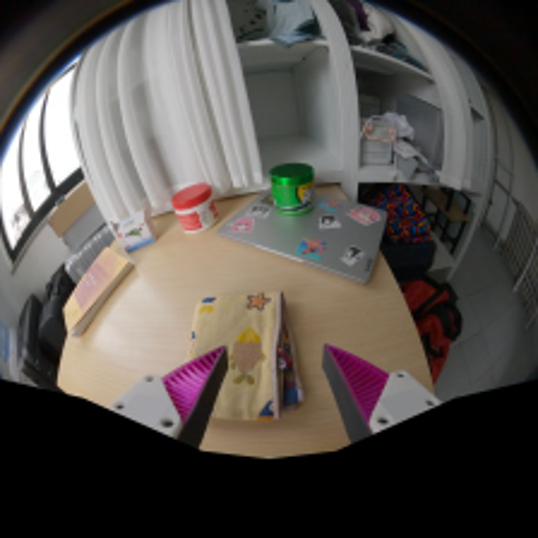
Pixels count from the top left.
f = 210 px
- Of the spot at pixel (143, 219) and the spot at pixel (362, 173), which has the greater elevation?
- the spot at pixel (143, 219)
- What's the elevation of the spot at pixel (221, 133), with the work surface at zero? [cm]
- approximately 19.6 cm
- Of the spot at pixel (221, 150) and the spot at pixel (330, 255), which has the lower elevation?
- the spot at pixel (330, 255)
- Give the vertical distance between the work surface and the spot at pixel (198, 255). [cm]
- approximately 0.0 cm
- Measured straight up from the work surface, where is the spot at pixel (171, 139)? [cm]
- approximately 21.6 cm
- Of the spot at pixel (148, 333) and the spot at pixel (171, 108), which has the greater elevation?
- the spot at pixel (171, 108)
